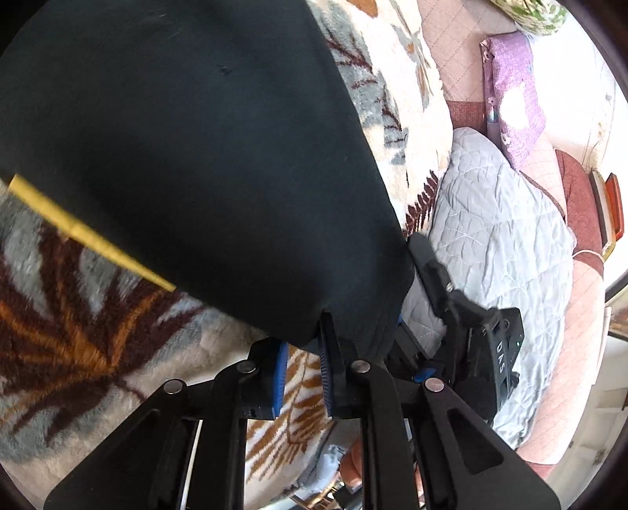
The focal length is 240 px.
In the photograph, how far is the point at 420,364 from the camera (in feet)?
0.551

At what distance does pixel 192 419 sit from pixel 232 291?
0.048 meters

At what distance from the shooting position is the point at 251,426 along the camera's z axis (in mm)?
110

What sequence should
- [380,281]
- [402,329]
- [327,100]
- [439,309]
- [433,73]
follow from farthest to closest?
[433,73] → [402,329] → [380,281] → [439,309] → [327,100]

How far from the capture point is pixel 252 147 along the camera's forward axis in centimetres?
7.6

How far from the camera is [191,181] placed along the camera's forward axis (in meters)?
0.064

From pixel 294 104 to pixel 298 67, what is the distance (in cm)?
1.8

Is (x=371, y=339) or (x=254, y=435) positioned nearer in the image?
(x=254, y=435)

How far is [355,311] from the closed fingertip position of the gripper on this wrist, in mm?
33

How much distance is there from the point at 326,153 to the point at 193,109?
0.063m

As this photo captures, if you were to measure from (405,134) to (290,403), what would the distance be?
23.0cm

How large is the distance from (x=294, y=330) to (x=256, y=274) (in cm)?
3.7

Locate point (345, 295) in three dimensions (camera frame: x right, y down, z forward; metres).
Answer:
(0.024, 0.021, 0.130)

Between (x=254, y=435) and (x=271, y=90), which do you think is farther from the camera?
(x=254, y=435)

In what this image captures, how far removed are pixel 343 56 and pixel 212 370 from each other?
17.0cm

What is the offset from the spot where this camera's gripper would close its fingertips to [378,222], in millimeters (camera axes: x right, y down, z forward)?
(47, -57, 11)

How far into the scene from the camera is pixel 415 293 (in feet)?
0.876

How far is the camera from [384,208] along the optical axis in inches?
5.70

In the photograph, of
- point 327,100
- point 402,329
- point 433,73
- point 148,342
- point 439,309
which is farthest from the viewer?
point 433,73

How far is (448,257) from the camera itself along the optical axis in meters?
0.258

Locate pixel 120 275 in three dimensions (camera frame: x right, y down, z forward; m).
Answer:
(-0.053, 0.005, 0.056)

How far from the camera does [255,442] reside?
0.375ft

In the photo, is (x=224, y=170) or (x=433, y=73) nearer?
(x=224, y=170)

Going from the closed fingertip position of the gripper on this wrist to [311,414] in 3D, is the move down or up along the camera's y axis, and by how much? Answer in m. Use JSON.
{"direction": "down", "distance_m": 0.093}

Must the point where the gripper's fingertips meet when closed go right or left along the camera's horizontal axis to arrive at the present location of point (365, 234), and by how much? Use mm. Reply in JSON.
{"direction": "right", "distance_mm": 36}

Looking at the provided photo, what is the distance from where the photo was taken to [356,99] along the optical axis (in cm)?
11.5

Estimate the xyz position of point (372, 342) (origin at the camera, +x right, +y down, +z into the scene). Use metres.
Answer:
(0.049, 0.058, 0.156)
